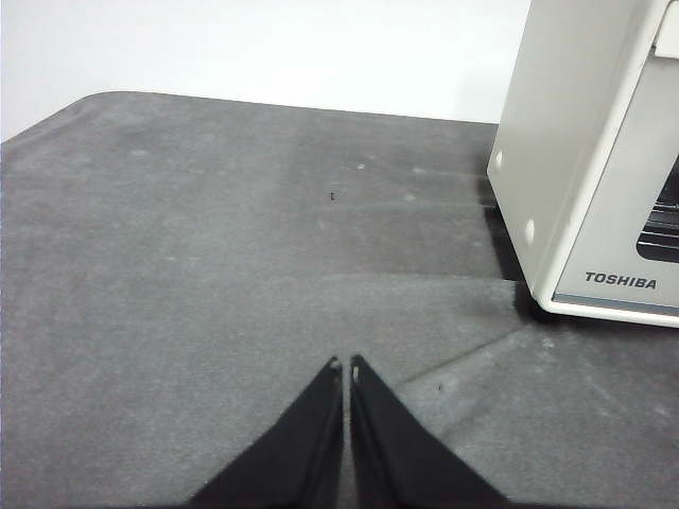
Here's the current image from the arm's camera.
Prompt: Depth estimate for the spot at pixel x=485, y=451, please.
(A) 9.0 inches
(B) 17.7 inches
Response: A

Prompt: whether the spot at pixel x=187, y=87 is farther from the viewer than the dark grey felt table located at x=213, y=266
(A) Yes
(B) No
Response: A

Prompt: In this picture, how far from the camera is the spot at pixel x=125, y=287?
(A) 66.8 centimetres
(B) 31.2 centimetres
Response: B

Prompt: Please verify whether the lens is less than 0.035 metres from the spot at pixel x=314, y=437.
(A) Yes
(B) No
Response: B

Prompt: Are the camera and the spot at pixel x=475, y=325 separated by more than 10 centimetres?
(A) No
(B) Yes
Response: B

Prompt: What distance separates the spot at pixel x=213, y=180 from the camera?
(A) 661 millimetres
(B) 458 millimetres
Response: B

